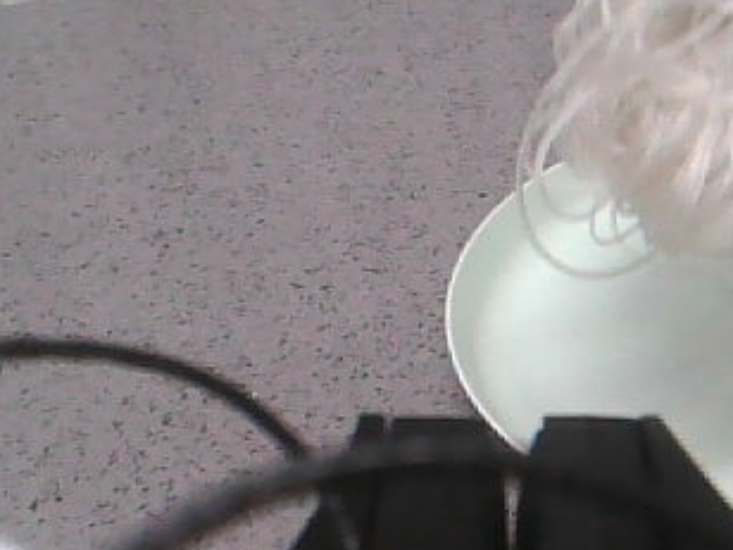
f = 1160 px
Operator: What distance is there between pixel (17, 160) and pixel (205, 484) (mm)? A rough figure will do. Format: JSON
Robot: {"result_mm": 223}
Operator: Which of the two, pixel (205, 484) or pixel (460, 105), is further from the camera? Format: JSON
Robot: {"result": "pixel (460, 105)"}
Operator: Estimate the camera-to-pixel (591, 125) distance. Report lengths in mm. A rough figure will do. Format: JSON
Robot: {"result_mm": 247}
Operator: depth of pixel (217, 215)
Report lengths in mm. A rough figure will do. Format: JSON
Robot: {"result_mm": 463}
